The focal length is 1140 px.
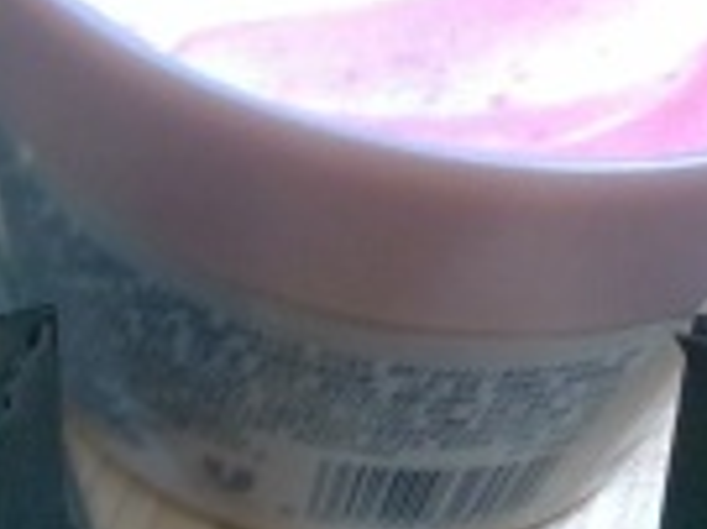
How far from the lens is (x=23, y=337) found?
0.092m

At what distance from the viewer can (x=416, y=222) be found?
0.289 ft

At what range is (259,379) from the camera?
4.25 inches

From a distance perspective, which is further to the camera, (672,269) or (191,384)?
(191,384)

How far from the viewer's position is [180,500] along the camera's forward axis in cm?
13.1

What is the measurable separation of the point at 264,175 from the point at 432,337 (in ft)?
0.074

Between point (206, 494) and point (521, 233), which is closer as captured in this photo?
point (521, 233)

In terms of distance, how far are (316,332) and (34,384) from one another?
2.5cm

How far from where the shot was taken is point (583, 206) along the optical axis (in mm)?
88

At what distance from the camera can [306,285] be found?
9.5 centimetres

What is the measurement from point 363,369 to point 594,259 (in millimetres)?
23

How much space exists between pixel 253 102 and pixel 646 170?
0.029 m

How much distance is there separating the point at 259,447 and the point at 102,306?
30 mm

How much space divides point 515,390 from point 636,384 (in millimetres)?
13

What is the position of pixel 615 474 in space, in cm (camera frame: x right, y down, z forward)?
(3.2, 2.6, 14.3)

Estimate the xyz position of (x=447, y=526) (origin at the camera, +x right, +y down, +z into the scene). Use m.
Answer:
(0.011, 0.030, 0.128)

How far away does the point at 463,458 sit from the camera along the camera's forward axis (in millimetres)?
116

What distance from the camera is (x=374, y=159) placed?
0.085 meters

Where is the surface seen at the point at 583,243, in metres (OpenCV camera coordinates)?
(0.018, -0.001, 0.091)

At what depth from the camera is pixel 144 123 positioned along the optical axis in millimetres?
88
